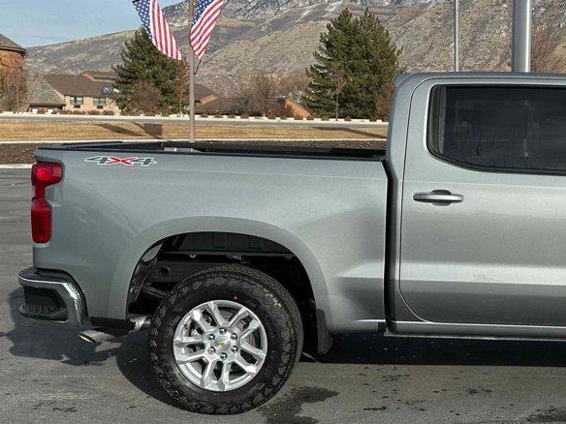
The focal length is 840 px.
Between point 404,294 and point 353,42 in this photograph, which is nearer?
point 404,294

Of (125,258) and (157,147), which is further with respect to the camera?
(157,147)

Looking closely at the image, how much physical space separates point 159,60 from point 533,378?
71.1 metres

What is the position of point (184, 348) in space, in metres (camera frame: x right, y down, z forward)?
(-0.56, 0.78, 4.81)

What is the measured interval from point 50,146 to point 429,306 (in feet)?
7.92

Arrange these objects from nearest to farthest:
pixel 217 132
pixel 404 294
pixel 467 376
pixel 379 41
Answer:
pixel 404 294 < pixel 467 376 < pixel 217 132 < pixel 379 41

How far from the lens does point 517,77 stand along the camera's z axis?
4.75 m

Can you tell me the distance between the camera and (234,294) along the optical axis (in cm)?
473

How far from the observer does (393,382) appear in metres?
5.37

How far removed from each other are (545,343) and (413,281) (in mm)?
2159

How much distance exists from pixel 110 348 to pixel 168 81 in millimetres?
69349

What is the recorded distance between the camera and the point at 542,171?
4.61 meters

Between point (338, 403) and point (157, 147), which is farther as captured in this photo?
point (157, 147)

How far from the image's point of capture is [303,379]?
215 inches

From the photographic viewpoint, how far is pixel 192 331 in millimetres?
4809

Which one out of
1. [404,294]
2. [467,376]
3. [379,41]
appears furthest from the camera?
[379,41]

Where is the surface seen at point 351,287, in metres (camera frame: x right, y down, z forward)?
(0.38, 0.43, 4.68)

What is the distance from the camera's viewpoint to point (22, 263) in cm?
975

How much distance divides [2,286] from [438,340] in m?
4.57

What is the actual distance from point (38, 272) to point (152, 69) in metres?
71.2

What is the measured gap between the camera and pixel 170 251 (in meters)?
5.10

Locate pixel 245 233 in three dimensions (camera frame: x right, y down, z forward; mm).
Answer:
(-209, 122, 4709)

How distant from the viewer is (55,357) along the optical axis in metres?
6.01
